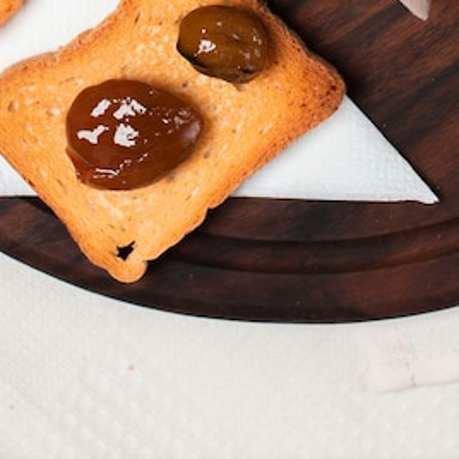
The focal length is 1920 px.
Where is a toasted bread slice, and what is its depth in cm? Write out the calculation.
Location: (160, 65)
Endpoints: (33, 189), (283, 24)
Apparent span = √((283 − 33)² + (189 − 24)²) = 300 px
Real span ≈ 8.6 cm
Distance = focal length × real span ÷ apparent span = 1920 × 8.6 ÷ 300 = 55.0 cm
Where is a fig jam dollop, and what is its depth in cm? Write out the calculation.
Location: (129, 134)
Endpoints: (67, 143), (201, 124)
Apparent span = √((201 − 67)² + (143 − 124)²) = 135 px
Real span ≈ 3.8 cm
Distance = focal length × real span ÷ apparent span = 1920 × 3.8 ÷ 135 = 54.0 cm
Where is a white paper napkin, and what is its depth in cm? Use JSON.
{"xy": [60, 17], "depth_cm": 55.6}
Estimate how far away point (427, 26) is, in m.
0.542
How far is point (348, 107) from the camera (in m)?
0.543
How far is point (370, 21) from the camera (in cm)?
54.3
